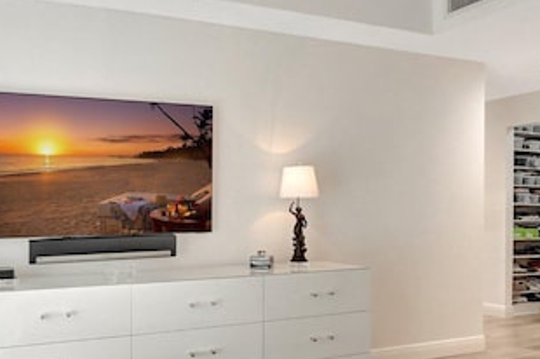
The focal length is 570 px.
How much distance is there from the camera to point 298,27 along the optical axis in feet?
12.7

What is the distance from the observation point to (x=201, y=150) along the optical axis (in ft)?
11.9

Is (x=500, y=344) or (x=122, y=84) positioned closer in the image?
(x=122, y=84)

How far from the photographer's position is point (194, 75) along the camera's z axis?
3.65 m

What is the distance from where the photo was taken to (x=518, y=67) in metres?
5.27

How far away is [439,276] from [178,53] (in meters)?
2.74

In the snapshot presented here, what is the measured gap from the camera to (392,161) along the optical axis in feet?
15.0

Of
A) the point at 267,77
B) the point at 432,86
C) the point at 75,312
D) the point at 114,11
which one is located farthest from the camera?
the point at 432,86

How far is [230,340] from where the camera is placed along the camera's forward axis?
3.10 meters

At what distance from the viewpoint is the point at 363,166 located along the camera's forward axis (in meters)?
4.43

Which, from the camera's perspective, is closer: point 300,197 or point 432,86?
point 300,197

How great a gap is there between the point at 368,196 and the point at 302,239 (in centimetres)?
84

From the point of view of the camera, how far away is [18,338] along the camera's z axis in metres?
2.44

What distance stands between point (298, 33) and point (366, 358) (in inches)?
85.7

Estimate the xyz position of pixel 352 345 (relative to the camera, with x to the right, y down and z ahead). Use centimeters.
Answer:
(49, 103, 362)

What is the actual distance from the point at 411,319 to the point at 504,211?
8.57 feet

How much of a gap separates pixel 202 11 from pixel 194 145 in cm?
81

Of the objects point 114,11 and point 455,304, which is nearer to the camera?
point 114,11

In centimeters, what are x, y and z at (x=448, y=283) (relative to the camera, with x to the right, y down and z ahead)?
(138, 84, 486)

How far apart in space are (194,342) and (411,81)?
278 centimetres

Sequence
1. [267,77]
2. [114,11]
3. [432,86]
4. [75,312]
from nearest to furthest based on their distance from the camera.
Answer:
[75,312] < [114,11] < [267,77] < [432,86]

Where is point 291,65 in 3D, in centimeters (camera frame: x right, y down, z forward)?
(12, -78, 409)

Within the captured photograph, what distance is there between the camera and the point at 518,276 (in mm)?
7041
